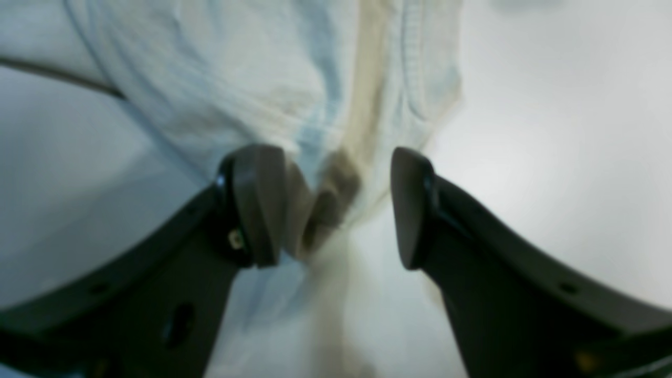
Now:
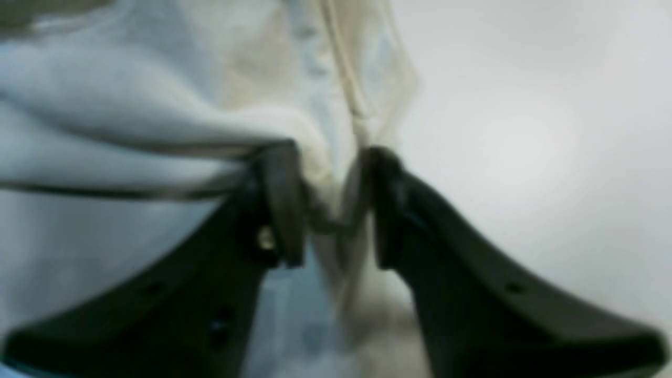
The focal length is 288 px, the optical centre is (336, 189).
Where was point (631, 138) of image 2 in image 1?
[581, 167]
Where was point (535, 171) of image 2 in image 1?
[519, 177]
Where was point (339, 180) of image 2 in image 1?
[387, 151]
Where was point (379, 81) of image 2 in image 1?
[432, 84]
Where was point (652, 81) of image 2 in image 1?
[600, 131]
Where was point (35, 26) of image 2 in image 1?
out of view
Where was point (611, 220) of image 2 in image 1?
[560, 222]
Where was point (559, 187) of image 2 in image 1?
[532, 192]
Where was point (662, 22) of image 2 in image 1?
[611, 94]
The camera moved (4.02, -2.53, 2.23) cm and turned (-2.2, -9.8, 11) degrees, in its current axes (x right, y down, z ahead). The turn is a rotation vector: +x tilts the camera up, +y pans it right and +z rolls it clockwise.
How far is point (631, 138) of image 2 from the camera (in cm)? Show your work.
In image 1: (581, 167)
Lens distortion: small
Corrected for the turn = (581, 167) rotated by (2.2, 9.8, -11) degrees = (671, 90)
Disparity in y = 90 - 138 = -48 px
Pixels from centre = 90 - 189 = -99 px
Depth = (focal length · move down - pixels from centre · move ahead) / disparity = (288 · (-2.53) - (-99) · 2.23) / (-48) = (-728.64 - (-220.77)) / (-48) = -507.87 / (-48) = 10.6 cm
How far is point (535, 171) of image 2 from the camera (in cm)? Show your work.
In image 1: (519, 177)
Lens distortion: small
Corrected for the turn = (519, 177) rotated by (2.2, 9.8, -11) degrees = (590, 119)
Disparity in x = 590 - 535 = 55 px
Pixels from centre = 590 - 336 = 254 px
Depth = (focal length · move right - pixels from centre · move ahead) / disparity = (288 · 4.02 - 254 · 2.23) / 55 = (1157.76 - 566.42) / 55 = 591.34 / 55 = 10.8 cm
